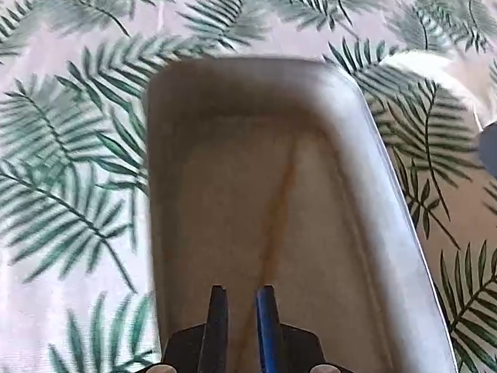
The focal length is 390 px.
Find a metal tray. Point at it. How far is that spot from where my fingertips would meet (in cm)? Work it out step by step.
Where the fingertips would meet: pixel (242, 303), depth ≈ 13.1 cm
Metal tray: pixel (270, 173), depth ≈ 23.9 cm
Forward = object depth - fingertip depth = 23.9 - 13.1 = 10.8 cm
Right of the fingertips ≈ 1.7 cm
Down from the fingertips ≈ -5.1 cm
Straight-line distance = √(forward² + right² + down²) = √(10.8² + 1.7² + (-5.1)²) = 12.1 cm
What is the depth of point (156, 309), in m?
0.184
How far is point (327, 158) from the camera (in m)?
0.251
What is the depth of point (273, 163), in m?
0.243
